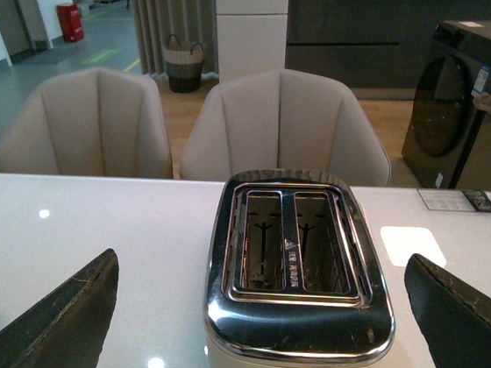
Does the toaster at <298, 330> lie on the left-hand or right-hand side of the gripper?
right
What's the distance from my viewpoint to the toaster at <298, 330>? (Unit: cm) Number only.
25.5
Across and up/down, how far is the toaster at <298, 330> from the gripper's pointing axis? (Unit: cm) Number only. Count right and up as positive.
[4.0, -15.0]
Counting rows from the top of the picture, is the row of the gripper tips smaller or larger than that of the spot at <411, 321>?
smaller
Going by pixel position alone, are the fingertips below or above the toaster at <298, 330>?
above
